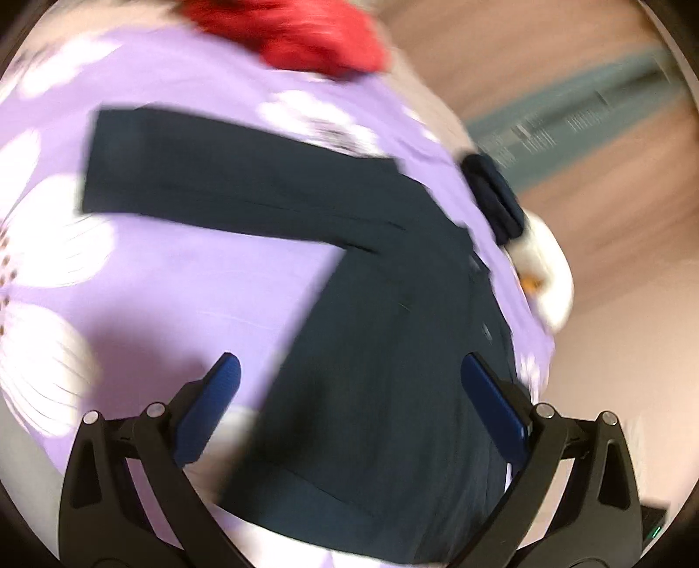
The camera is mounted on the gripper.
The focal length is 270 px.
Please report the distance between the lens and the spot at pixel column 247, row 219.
21.8 cm
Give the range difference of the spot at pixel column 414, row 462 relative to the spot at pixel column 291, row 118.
-10.6 cm
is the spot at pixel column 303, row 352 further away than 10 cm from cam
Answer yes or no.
yes
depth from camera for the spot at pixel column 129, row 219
14.7 cm
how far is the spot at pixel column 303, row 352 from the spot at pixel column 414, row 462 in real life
18.1 cm
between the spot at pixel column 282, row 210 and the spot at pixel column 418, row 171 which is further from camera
the spot at pixel column 418, row 171
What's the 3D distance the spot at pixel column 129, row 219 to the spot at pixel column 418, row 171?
63.1 cm
